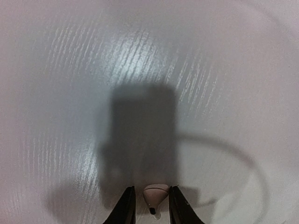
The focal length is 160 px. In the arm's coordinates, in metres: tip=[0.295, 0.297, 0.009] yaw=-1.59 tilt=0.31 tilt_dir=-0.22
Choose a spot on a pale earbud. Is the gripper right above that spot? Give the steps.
Pale earbud: pixel (156, 196)
Spot straight below the gripper: (152, 193)
Offset right in the picture ≈ 0.002 m
Offset up in the picture ≈ 0.003 m
Picture right, in the arm's axes = (cos(yaw), sin(yaw)) = (cos(-1.59), sin(-1.59)) = (-0.019, -1.000)
Picture up, in the arm's axes = (-sin(yaw), cos(yaw)) = (1.000, -0.019)
Move = offset right × picture right + offset up × picture up = 0.002 × (-0.019, -1.000) + 0.003 × (1.000, -0.019) = (0.003, -0.002) m
New position = tip + move = (0.295, 0.297) + (0.003, -0.002) = (0.298, 0.295) m
Distance to move = √(0.003² + (-0.002)²) = 0.004 m
Lined up (within 0.02 m)? 0.004 < 0.02, so yes
